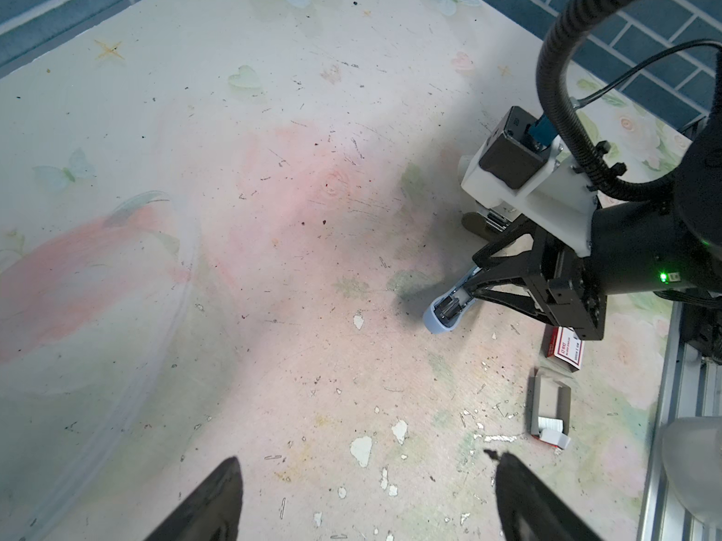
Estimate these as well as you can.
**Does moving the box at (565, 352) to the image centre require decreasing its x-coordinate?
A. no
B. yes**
B

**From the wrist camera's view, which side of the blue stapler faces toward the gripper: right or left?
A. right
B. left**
B

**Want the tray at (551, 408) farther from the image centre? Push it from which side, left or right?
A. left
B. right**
A

